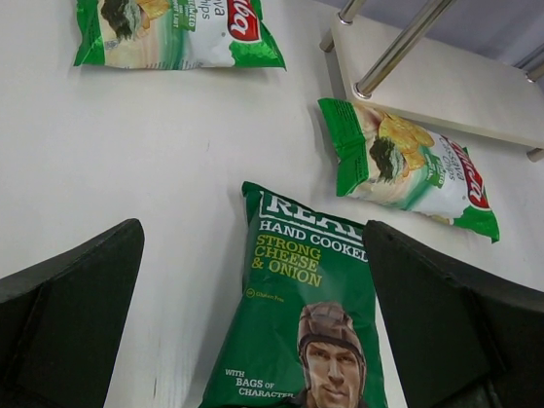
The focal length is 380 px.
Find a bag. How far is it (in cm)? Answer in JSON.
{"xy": [144, 18], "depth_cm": 45.5}
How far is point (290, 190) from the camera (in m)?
0.506
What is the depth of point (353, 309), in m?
0.387
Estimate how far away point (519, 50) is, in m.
0.932
